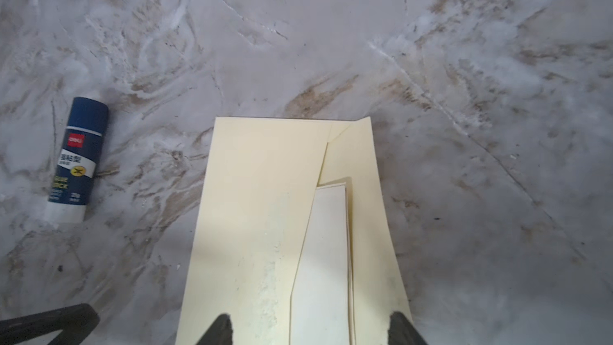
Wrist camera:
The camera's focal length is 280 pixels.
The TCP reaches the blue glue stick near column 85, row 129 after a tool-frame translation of 7in to the left, 0in up and 6in forward.
